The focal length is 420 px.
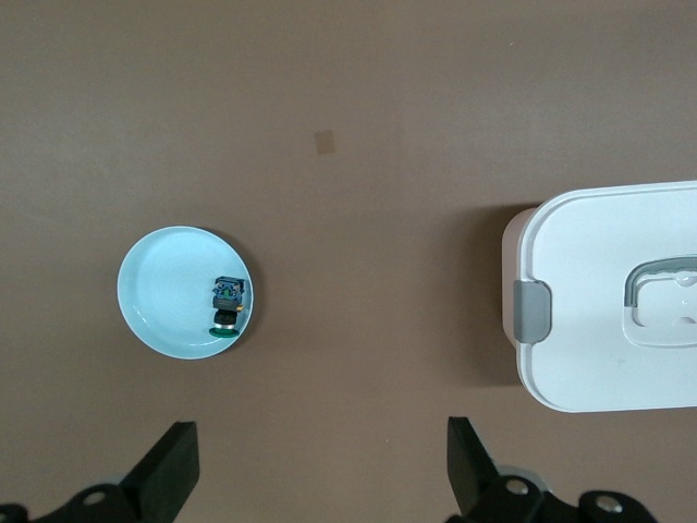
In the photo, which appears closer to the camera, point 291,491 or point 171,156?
point 171,156

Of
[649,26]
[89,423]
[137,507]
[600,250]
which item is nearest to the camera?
[137,507]

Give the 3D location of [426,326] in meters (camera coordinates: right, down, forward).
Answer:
(0.103, 0.083, 0.585)

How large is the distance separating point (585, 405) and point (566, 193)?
22.2 centimetres

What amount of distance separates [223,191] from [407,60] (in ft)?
0.95

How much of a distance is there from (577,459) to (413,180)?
1.556 feet

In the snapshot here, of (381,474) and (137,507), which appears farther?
(381,474)

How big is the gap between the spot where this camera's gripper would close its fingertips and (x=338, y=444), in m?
0.49

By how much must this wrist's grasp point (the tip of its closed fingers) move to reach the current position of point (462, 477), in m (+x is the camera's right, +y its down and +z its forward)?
(0.044, 0.002, -0.037)

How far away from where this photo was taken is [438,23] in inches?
20.40

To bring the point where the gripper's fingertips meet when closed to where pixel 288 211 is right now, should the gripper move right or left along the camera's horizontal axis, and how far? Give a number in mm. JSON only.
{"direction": "left", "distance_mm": 75}

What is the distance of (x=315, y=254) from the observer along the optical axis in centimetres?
57.0

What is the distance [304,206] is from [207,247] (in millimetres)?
142

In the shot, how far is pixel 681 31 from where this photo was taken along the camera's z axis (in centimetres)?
51.6

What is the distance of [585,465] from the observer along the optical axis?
61.8cm

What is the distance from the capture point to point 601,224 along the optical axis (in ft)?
1.34

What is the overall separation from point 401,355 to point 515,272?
0.725ft

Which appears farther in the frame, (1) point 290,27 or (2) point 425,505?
(2) point 425,505

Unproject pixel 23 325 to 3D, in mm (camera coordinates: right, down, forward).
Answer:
(-467, 84, 593)

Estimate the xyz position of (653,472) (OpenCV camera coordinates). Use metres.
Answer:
(0.445, 0.304, 0.618)

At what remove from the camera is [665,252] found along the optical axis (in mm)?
409

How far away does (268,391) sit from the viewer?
605 millimetres

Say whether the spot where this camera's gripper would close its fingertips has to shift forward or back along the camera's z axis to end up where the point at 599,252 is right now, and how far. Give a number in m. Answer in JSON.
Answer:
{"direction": "forward", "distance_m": 0.247}

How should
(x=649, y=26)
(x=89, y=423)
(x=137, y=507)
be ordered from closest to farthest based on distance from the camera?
(x=137, y=507) < (x=649, y=26) < (x=89, y=423)

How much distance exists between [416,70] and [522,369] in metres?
0.38

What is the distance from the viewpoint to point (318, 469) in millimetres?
625

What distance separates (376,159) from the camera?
547mm
